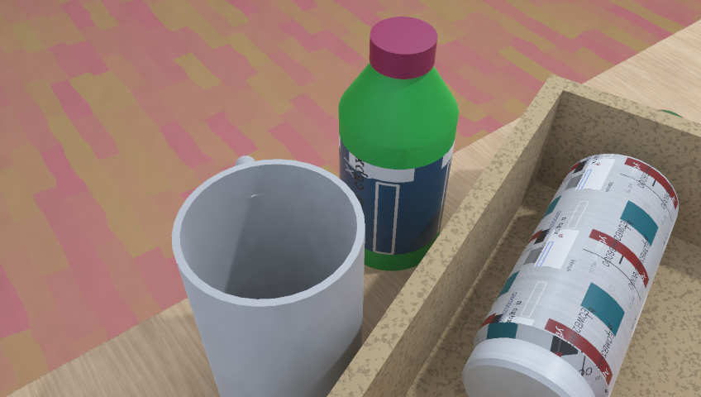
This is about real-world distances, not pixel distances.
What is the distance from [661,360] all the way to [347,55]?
4.317ft

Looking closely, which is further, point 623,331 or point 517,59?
point 517,59

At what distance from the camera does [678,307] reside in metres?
0.342

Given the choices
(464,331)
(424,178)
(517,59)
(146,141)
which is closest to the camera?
(424,178)

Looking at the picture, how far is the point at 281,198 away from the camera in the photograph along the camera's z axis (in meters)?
0.282

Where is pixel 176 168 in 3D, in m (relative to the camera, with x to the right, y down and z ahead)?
(-0.351, -0.061, 1.287)

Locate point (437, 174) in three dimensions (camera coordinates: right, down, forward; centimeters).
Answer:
(4.3, -1.2, 31.6)

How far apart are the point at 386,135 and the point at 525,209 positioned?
0.138 metres

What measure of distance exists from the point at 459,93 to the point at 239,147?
1.684 feet

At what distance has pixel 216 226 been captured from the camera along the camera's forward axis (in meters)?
0.276

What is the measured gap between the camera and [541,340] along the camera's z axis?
0.861ft

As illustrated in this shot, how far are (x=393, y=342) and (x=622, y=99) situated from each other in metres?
0.199

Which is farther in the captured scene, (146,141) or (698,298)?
(146,141)

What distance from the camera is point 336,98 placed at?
4.731 ft

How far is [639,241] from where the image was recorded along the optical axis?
0.986 feet

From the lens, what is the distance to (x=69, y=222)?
1.188 meters

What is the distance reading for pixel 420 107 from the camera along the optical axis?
289mm

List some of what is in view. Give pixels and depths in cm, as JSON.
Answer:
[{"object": "mug", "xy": [274, 256], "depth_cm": 31.2}]
